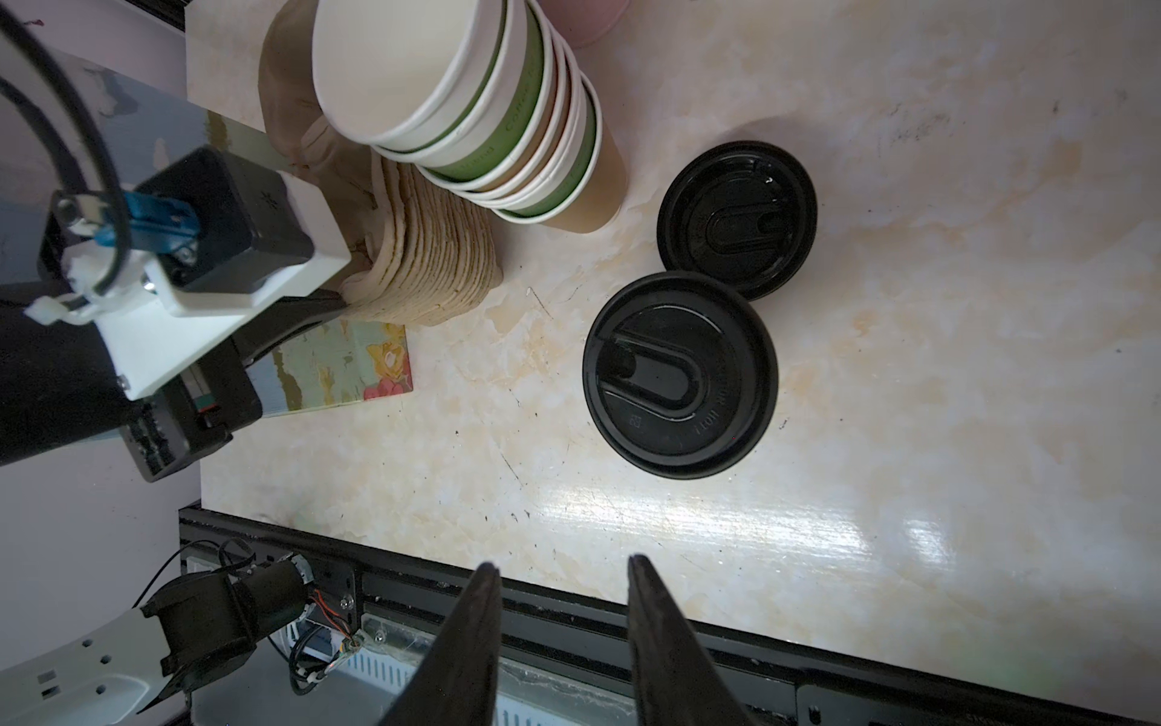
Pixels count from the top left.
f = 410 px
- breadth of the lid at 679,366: 0.082 m
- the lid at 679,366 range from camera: 0.175 m
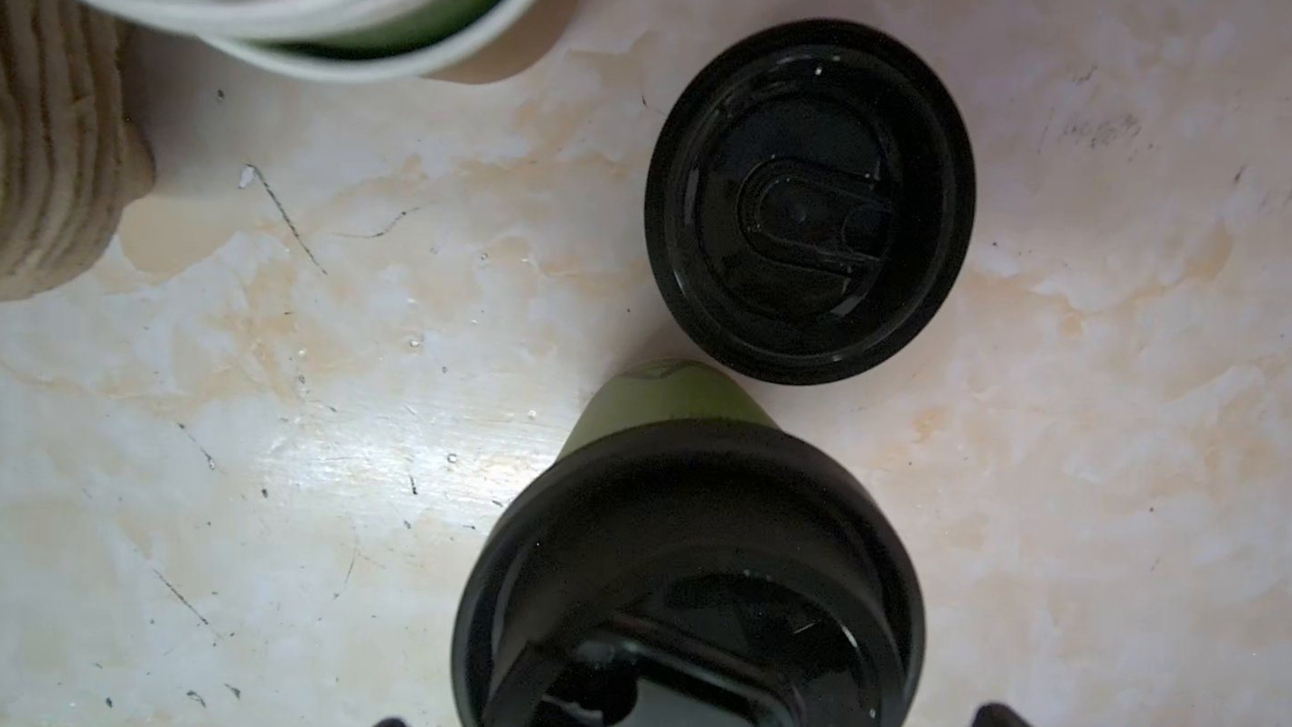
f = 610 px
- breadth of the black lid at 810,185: 0.093 m
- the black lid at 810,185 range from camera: 0.181 m
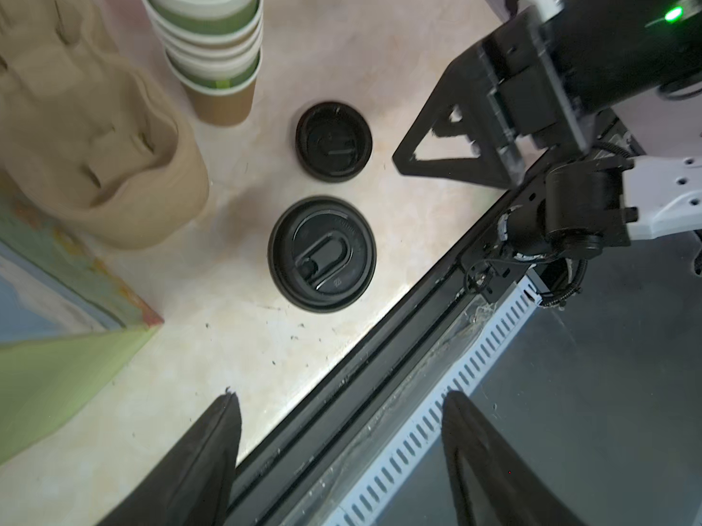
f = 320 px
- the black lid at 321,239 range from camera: 0.248 m
